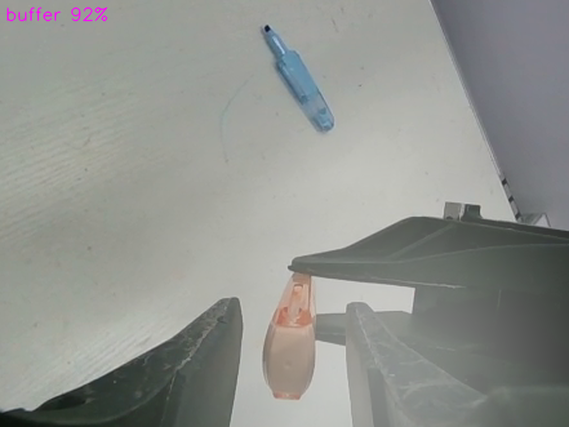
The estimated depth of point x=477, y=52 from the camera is 71.9 centimetres.
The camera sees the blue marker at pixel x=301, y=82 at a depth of 50.9 centimetres.
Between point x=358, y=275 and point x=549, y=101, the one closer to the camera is point x=358, y=275.
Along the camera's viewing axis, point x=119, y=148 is 40.4 centimetres out.
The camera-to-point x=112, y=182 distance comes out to 39.8 centimetres.
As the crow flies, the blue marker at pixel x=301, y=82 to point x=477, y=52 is 34.6 centimetres.
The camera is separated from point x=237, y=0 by 49.1 centimetres.
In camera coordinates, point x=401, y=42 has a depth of 63.0 centimetres.
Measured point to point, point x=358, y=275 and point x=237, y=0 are 37.2 centimetres apart.
